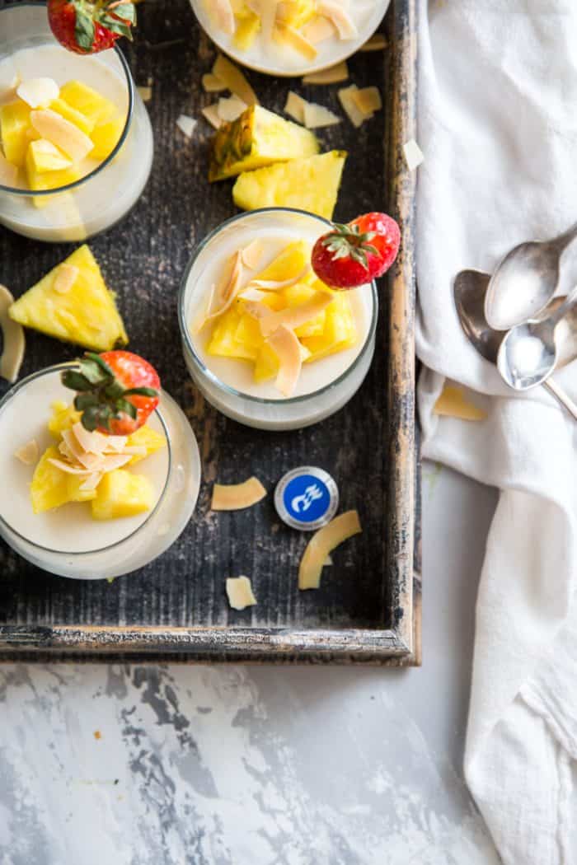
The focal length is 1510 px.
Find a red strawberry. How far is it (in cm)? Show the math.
Position in the image: (114, 391)
Edge pixels: (63, 376), (157, 404)
Span in pixels = sqrt((157 - 63)**2 + (404 - 376)**2) = 98 px
Real span ~ 3.9 cm
Depth = focal length * real span / span in pixels = 1510 * 3.9 / 98 = 60.1 cm
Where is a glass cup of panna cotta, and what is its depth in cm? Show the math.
Position in the image: (255, 334)
Edge pixels: (232, 218), (311, 422)
Span in pixels = sqrt((311 - 232)**2 + (422 - 218)**2) = 219 px
Real span ~ 9.5 cm
Depth = focal length * real span / span in pixels = 1510 * 9.5 / 219 = 65.5 cm
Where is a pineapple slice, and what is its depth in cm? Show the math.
Position in the image: (74, 307)
Edge pixels: (22, 295), (121, 321)
Span in pixels = sqrt((121 - 22)**2 + (321 - 295)**2) = 102 px
Real span ~ 4.6 cm
Depth = focal length * real span / span in pixels = 1510 * 4.6 / 102 = 68.1 cm
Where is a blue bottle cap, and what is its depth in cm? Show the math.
Position in the image: (307, 498)
Edge pixels: (296, 528), (316, 468)
Span in pixels = sqrt((316 - 296)**2 + (528 - 468)**2) = 63 px
Real span ~ 2.9 cm
Depth = focal length * real span / span in pixels = 1510 * 2.9 / 63 = 69.5 cm
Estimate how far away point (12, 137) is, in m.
0.66
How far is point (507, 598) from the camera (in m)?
0.71
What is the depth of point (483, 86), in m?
0.72
